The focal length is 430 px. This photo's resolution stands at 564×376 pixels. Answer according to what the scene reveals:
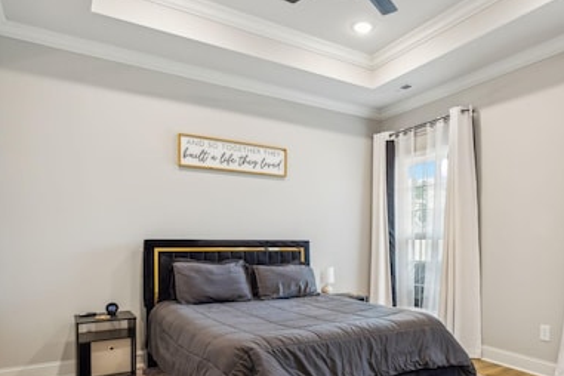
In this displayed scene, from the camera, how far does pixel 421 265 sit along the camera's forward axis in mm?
4580

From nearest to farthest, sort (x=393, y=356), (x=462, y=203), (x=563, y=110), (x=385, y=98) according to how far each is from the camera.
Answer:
(x=393, y=356)
(x=563, y=110)
(x=462, y=203)
(x=385, y=98)

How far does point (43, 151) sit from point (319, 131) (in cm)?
264

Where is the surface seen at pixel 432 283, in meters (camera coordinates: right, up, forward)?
(1.60, -1.01, 4.32)

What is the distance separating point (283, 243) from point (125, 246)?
1503mm

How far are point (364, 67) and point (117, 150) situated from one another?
2.55 metres

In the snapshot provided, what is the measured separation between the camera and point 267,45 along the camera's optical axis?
4.19 meters

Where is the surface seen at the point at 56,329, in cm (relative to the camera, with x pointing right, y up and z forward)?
(-179, -117, 376)

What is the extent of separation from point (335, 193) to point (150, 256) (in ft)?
7.08

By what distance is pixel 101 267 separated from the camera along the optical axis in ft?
13.0

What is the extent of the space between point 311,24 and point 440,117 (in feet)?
5.36

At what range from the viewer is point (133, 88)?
4251mm

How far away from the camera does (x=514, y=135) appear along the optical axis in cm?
370

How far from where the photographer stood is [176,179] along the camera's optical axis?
14.2 feet

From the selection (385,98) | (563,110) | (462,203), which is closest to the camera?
(563,110)

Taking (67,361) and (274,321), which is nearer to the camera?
(274,321)

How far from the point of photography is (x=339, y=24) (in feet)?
13.1

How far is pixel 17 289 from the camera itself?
3.70 meters

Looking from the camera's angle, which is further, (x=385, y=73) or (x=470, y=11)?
(x=385, y=73)

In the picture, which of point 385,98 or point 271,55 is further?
point 385,98

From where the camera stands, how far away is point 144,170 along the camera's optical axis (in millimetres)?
4208

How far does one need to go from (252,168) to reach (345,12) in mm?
1742

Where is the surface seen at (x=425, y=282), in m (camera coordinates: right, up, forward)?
(1.55, -1.01, 4.42)
